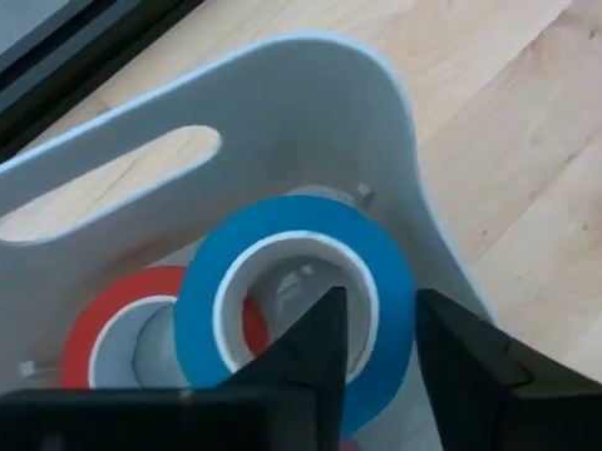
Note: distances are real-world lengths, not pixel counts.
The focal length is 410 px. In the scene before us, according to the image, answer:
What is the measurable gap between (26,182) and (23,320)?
0.178 feet

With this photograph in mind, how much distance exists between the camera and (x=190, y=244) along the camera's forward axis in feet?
0.51

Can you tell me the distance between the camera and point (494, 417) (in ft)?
0.19

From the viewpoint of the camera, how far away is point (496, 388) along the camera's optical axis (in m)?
0.06

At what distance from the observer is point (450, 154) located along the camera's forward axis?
0.16m

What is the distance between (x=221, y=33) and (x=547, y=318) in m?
0.17

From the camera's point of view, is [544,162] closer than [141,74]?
Yes

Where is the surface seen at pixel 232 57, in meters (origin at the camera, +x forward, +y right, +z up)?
(0.084, -0.014, 0.034)

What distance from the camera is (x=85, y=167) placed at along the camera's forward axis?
0.310ft

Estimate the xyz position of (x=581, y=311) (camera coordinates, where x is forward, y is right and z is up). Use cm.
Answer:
(14.2, 10.5, -3.2)

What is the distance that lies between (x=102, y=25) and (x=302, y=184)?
0.10 meters

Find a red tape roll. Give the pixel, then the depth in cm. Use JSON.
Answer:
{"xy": [126, 331], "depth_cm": 14.1}

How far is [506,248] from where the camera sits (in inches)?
5.86

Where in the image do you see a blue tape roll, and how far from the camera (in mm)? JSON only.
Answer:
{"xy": [301, 295], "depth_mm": 140}

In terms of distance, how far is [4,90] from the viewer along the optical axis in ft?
0.53

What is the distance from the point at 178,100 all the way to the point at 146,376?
0.11 meters

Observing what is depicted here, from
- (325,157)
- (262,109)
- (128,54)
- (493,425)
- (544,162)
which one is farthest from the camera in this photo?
(128,54)

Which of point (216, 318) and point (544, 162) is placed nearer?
point (216, 318)

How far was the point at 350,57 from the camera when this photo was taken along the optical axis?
84 millimetres
